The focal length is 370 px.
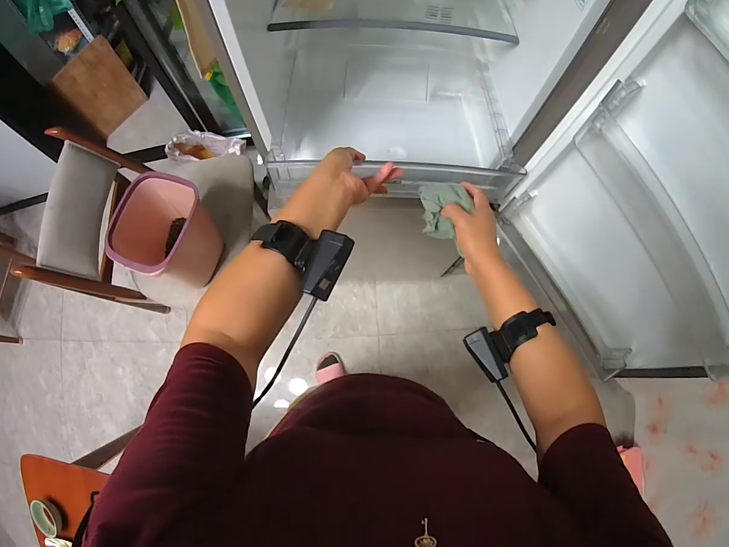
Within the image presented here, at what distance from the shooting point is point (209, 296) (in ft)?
1.127

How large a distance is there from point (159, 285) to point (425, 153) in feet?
2.809

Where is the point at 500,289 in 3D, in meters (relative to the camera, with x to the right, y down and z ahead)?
(0.169, 0.020, 0.439)

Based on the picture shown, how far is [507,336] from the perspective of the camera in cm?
41.7

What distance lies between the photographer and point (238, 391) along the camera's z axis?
0.294m

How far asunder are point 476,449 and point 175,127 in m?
2.062

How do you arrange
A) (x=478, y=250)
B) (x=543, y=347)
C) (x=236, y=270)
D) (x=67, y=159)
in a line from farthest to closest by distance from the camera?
(x=67, y=159) > (x=478, y=250) > (x=543, y=347) > (x=236, y=270)

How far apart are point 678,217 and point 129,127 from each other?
226.5 cm

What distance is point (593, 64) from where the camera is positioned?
32.9 cm

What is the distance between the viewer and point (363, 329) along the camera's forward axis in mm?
1433

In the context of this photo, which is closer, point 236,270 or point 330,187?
point 236,270

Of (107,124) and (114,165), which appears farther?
(107,124)

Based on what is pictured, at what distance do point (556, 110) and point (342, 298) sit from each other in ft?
3.654

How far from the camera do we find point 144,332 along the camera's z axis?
1.441 meters

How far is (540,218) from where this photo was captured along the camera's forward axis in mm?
639

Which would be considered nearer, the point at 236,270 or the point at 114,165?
the point at 236,270

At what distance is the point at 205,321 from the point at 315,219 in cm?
16.1

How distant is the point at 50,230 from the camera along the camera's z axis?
2.311 feet

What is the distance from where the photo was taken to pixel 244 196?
1.064 meters

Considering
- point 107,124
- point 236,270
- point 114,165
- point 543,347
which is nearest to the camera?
point 236,270

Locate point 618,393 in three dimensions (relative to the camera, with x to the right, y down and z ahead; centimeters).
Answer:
(120.7, 56.3, 138.9)

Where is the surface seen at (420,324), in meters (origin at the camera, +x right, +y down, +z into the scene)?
(0.222, 0.206, 1.466)

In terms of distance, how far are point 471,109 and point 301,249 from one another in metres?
0.580
